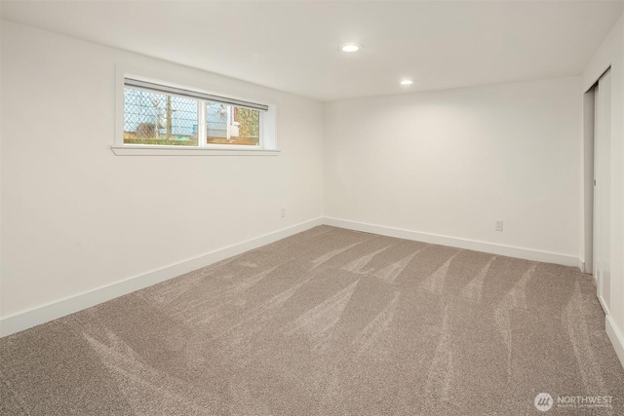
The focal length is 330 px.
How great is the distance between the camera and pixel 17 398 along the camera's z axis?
5.36 feet

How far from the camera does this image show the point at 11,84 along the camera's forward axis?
2135mm

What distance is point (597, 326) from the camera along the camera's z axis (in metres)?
2.26

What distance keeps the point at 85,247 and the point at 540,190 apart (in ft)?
14.8

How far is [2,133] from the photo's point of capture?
2.12 m

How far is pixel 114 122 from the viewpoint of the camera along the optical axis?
268 cm

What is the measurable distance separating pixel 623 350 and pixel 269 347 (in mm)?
2021

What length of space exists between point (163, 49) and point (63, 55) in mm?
680

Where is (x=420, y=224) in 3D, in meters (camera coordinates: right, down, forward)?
(1.52, 0.23, 4.59)

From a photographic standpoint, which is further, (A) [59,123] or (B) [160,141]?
(B) [160,141]

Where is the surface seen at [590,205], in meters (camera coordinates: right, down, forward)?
(2.81, -0.03, 3.31)

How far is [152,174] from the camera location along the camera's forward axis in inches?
118

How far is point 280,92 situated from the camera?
4.39 metres

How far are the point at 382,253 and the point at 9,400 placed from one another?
3.36 metres

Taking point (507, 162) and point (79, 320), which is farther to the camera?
point (507, 162)

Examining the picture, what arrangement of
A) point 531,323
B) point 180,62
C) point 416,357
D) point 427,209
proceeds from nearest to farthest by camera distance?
1. point 416,357
2. point 531,323
3. point 180,62
4. point 427,209

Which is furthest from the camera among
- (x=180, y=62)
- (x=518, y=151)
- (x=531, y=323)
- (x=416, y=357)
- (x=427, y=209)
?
(x=427, y=209)

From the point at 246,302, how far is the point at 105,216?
135 cm

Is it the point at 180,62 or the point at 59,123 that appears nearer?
the point at 59,123

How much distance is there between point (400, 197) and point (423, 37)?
2647 mm

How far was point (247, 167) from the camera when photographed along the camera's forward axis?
157 inches

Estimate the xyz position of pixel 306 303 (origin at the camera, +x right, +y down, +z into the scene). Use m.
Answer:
(-0.04, 0.78, 2.67)

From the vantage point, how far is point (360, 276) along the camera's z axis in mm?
3248
